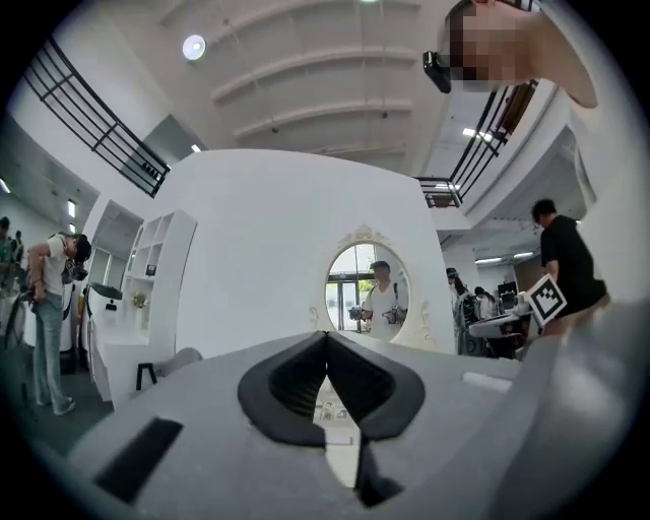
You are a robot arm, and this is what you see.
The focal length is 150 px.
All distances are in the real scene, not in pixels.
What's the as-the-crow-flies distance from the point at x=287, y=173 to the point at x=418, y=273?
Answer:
Looks like 125cm.
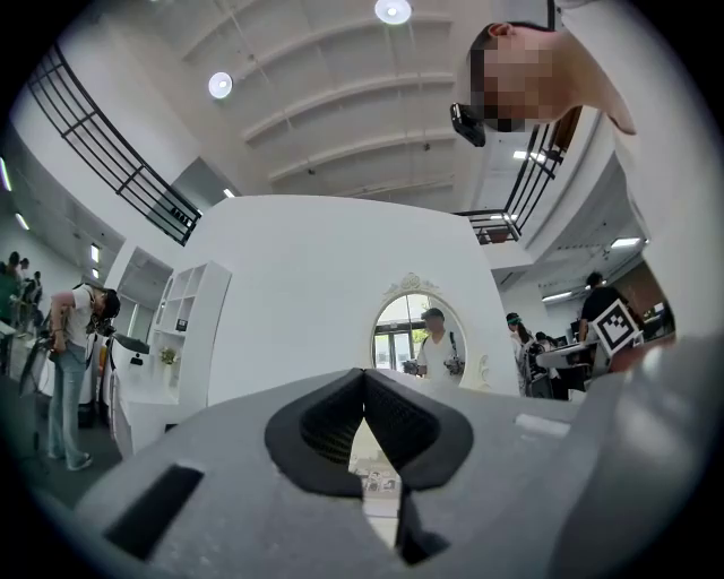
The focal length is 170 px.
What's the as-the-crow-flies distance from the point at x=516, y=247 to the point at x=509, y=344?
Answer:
Looks like 292cm.
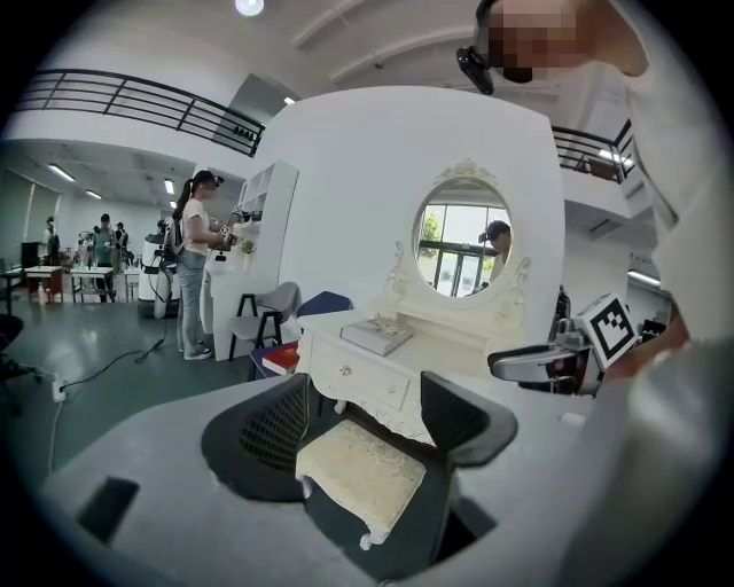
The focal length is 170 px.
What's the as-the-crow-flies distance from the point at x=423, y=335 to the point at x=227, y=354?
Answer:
Looks like 165cm.
